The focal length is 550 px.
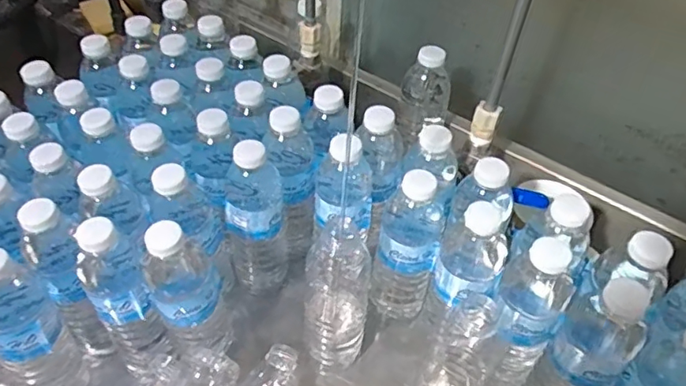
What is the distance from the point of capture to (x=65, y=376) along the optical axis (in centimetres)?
56.8

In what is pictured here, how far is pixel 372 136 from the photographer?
1.912ft

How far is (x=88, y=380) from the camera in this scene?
57.4 cm

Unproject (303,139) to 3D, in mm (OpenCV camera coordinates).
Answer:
(-43, -58, 592)

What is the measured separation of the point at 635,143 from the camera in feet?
2.25

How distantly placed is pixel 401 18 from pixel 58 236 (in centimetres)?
55.8

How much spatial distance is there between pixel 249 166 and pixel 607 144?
0.46 m

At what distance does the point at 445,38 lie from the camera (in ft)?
2.62

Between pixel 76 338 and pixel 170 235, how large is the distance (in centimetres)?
22.3

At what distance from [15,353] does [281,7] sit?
2.450ft

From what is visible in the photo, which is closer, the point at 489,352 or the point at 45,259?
the point at 45,259

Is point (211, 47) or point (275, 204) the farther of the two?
point (211, 47)

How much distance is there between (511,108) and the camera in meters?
0.76

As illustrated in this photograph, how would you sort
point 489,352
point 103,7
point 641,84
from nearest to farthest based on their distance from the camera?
point 489,352 → point 641,84 → point 103,7

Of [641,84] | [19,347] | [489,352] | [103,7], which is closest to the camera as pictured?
[19,347]

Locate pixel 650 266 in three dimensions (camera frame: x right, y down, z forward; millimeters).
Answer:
(254, 61, 465)

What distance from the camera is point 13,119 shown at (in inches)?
22.13

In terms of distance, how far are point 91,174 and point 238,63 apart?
9.71 inches

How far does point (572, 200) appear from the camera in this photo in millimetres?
496

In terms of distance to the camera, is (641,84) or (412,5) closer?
(641,84)

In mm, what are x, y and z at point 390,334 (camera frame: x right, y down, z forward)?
(53, 160, 629)

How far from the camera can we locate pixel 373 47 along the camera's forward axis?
2.870 ft

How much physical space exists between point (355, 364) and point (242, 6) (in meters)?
0.74
